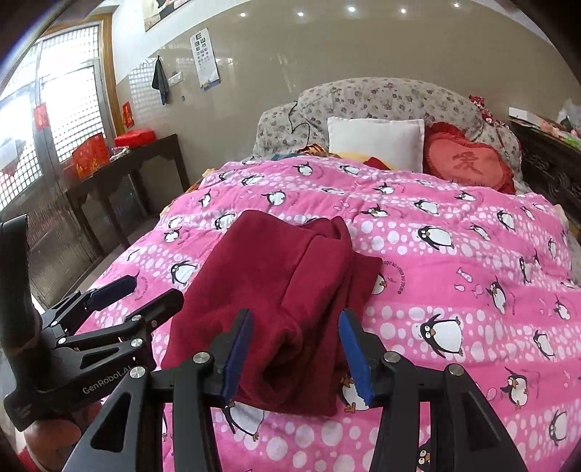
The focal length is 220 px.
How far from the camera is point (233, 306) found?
0.22 m

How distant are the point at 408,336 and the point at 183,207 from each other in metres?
0.57

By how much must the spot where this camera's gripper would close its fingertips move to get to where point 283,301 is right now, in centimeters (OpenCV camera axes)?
(-0.9, 0.6, 8.8)

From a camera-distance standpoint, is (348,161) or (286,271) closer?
(286,271)

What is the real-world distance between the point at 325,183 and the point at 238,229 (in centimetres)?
24.8

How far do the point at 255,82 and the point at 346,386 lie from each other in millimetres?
1524

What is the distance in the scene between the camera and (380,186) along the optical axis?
1.505 feet

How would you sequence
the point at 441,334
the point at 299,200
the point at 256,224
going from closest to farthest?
the point at 441,334 → the point at 256,224 → the point at 299,200

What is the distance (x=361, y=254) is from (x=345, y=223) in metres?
0.06

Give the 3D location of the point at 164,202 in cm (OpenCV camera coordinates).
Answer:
(-132.4, -57.8, 201.5)

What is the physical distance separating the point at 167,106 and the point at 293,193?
1810 mm

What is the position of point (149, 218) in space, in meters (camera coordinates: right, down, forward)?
(-1.635, -0.445, 2.172)

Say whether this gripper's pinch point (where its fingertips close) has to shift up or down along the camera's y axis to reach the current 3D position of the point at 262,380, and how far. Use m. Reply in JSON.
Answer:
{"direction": "down", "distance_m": 0.049}

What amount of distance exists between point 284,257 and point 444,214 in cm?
31.0

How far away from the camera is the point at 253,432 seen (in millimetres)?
158

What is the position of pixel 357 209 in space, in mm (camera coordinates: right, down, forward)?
(112, -81, 363)

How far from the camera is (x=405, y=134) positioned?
684 mm

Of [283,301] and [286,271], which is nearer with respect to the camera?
[283,301]

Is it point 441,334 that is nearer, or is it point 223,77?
point 441,334

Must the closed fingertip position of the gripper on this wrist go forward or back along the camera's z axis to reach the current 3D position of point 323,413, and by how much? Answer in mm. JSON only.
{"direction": "forward", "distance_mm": 22}

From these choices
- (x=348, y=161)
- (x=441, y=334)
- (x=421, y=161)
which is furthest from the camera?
(x=421, y=161)

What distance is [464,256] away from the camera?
8.97 inches

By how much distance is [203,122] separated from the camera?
1.37 metres

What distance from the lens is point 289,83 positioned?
1012mm

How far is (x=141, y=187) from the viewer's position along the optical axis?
6.498 feet

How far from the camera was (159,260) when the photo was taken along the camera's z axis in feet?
1.20

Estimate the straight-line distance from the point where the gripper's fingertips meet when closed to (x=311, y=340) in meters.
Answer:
0.06
